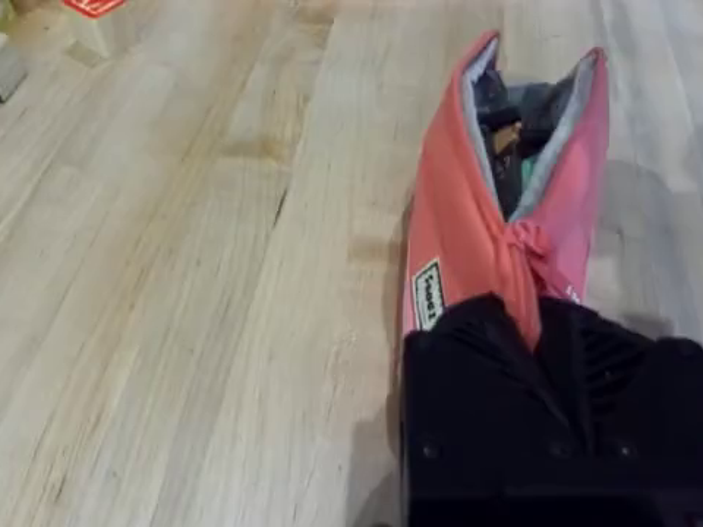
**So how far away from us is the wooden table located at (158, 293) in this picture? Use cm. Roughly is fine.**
28 cm

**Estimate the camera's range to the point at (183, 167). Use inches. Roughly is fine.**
13 in

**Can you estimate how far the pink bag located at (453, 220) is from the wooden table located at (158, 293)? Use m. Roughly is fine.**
0.16 m

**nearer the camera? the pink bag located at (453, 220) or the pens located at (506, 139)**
the pink bag

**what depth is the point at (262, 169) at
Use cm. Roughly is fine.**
33 cm

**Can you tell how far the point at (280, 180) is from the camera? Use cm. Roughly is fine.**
33 cm

